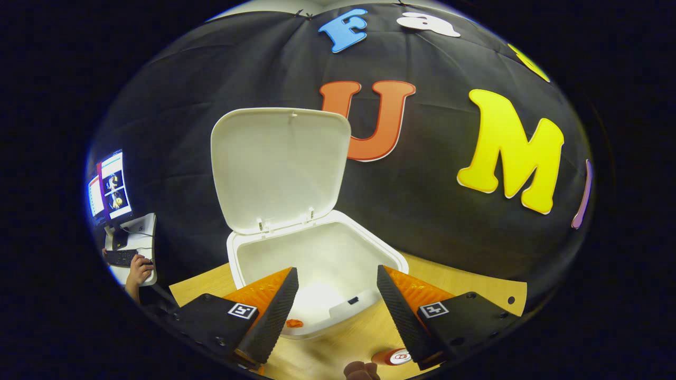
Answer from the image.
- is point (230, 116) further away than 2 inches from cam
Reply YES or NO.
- YES.
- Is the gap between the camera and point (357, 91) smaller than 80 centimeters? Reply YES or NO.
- YES.
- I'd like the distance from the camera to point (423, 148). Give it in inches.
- ~15.4 inches.
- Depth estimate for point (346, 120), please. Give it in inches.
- ~9.2 inches.
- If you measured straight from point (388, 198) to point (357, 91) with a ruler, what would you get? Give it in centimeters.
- ~40.2 centimeters.
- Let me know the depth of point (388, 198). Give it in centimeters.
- ~49.5 centimeters.
